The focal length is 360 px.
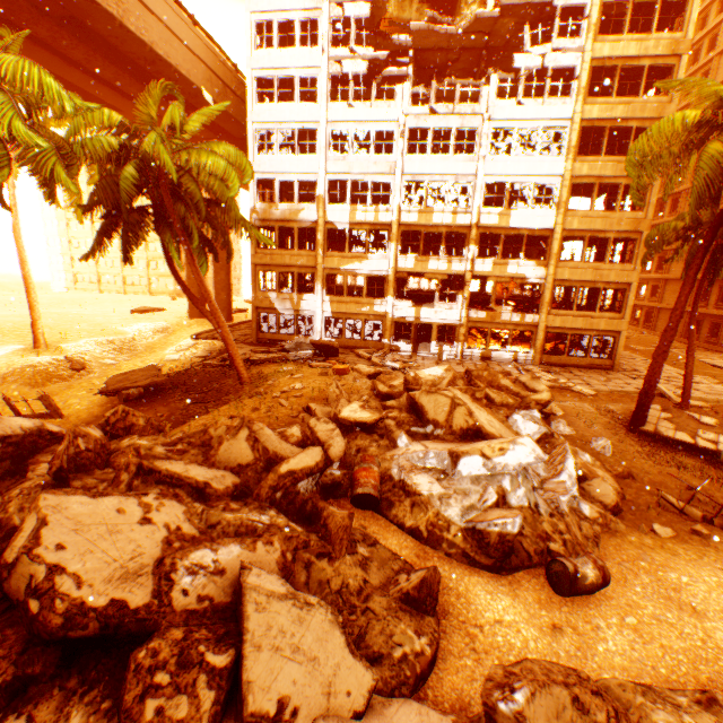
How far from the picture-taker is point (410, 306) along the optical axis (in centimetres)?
2486

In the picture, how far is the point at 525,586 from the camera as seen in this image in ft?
19.3

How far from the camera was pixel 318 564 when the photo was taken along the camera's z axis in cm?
524

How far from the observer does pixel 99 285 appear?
65.2m

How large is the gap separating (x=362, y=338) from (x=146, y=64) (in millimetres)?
20339

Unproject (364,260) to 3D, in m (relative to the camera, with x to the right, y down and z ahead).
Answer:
(0.19, -6.87, 24.55)

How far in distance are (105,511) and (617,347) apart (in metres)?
27.4

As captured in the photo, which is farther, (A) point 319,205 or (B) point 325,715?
(A) point 319,205

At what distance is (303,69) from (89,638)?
28386 mm

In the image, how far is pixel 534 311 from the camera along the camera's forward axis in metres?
28.9

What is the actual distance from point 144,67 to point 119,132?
38.3 ft

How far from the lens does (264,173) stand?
80.1 feet

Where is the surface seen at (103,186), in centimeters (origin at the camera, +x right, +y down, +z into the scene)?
(-929, -628, 1302)

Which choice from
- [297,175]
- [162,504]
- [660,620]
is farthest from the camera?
[297,175]

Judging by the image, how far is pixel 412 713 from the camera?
3811 mm

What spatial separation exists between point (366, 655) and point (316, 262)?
921 inches

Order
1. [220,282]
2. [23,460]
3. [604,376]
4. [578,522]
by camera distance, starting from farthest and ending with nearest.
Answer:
[220,282], [604,376], [578,522], [23,460]

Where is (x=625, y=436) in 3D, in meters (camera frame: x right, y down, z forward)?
(9.50, 2.71, 13.02)

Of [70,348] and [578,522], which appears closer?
[578,522]

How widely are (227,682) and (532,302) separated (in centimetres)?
4402

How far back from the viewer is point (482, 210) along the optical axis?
22.8 metres

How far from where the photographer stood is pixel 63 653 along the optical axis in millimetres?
3527

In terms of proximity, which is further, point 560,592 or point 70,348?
point 70,348
